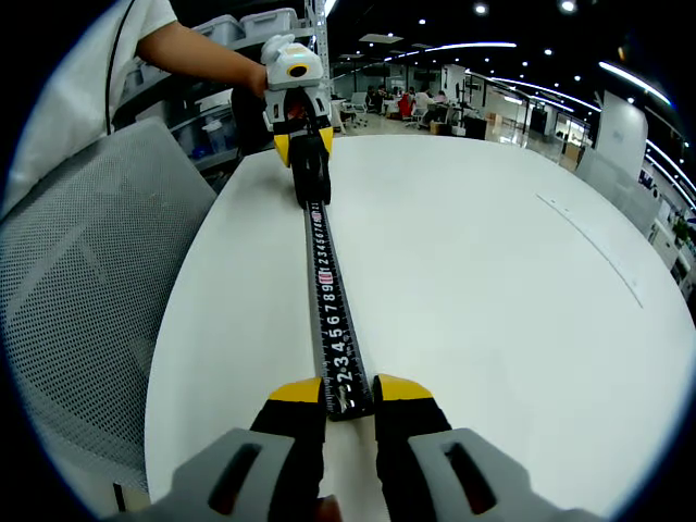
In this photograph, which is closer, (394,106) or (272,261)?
(272,261)

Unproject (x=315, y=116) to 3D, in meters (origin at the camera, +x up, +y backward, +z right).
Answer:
(0.212, -0.267, -0.051)

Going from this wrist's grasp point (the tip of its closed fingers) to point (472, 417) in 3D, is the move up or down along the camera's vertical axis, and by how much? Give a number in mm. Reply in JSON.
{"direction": "down", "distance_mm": 25}

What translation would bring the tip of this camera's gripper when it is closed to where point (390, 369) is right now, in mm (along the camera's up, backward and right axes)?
(1, -5, 20)

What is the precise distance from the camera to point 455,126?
3.289 m

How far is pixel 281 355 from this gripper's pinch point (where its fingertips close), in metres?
0.053

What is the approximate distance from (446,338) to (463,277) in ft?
0.210

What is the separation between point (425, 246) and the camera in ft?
0.698

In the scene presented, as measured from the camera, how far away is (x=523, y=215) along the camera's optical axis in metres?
0.259

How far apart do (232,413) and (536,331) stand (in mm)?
226

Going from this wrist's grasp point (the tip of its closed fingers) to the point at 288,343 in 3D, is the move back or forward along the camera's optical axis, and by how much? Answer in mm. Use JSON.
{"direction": "forward", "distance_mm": 20}

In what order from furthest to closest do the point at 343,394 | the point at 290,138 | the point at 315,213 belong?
1. the point at 290,138
2. the point at 315,213
3. the point at 343,394

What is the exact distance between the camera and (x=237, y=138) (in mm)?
934

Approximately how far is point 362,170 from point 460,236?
0.220 m

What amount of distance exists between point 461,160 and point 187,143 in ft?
4.660

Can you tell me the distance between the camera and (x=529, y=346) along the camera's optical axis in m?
0.128

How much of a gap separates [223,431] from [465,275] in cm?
21.8

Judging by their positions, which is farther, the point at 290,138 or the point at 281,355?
the point at 290,138

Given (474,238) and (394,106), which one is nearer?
(474,238)

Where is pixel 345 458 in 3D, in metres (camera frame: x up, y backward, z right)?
(-0.100, -0.091, -0.004)

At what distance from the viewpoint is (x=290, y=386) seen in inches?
3.57

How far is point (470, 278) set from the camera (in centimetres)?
18.0

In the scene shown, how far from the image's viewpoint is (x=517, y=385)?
0.358 ft

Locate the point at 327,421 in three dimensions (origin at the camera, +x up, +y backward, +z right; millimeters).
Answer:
(-83, -105, -13)

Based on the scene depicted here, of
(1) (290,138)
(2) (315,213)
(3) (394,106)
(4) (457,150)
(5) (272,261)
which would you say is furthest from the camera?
(3) (394,106)

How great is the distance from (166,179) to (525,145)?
602.8 cm

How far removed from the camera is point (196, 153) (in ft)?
3.102
